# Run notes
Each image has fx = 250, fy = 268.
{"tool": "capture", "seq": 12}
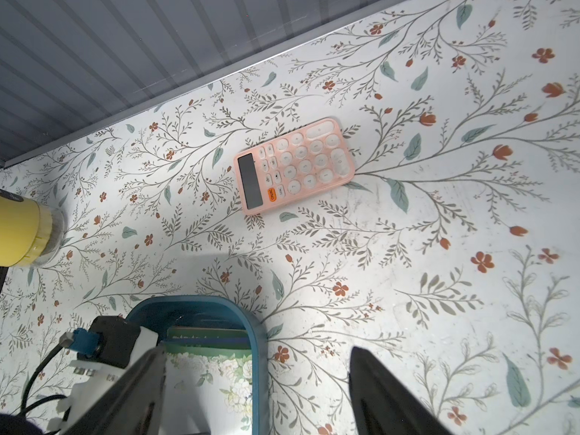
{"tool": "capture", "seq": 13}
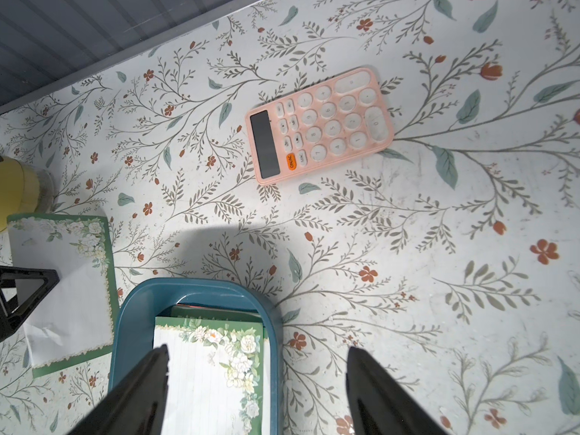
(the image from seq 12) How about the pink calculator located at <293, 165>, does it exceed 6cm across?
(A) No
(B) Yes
(B) Yes
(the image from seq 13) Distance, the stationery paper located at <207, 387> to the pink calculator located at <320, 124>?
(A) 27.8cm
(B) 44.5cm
(A) 27.8cm
